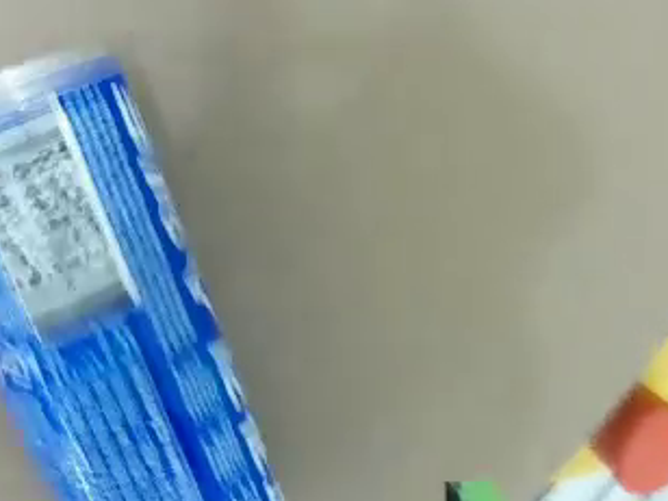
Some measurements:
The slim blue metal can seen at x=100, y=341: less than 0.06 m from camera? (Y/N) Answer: N
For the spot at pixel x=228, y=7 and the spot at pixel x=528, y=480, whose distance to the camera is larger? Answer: spot at pixel x=528, y=480
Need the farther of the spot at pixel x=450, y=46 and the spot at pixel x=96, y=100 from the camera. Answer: spot at pixel x=450, y=46
